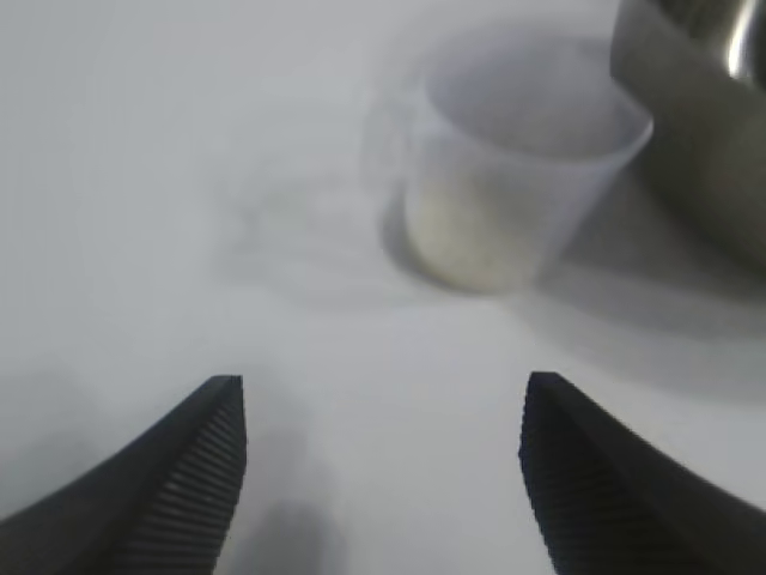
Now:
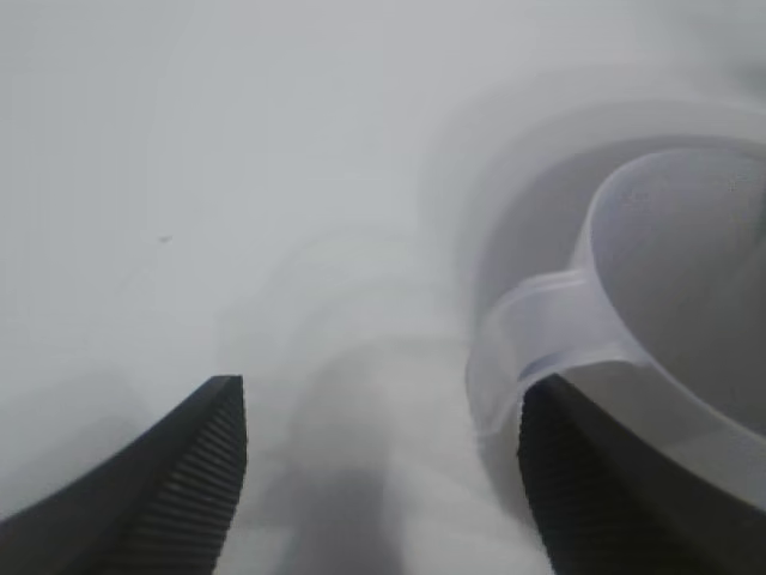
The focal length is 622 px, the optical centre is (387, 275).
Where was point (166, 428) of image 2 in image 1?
on the gripper
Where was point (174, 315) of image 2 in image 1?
[191, 160]
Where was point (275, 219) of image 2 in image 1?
[260, 100]
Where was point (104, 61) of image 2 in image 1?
out of view
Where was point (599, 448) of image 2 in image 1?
on the gripper
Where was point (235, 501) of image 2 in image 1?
on the gripper
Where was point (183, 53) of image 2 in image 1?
out of view
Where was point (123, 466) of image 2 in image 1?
on the gripper
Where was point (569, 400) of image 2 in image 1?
on the gripper
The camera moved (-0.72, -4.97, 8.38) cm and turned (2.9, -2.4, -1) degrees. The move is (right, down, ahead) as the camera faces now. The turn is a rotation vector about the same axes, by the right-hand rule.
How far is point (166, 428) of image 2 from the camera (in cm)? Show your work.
In image 1: it moves with the camera, so can't triangulate
Depth by eye ≈ 9.8 cm
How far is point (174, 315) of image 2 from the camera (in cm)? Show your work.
In image 1: (191, 160)
Lens distortion: small
With the camera's turn undone = (191, 160) rotated by (-2.9, 2.4, 1) degrees = (222, 190)
Parallax in y = 190 - 315 = -125 px
Pixels from centre = 190 - 275 = -85 px
Depth = (focal length · move down - pixels from centre · move ahead) / parallax = (622 · (-4.97) - (-85) · 8.38) / (-125) = (-3091.34 - (-712.3)) / (-125) = -2379.04 / (-125) = 19.0 cm
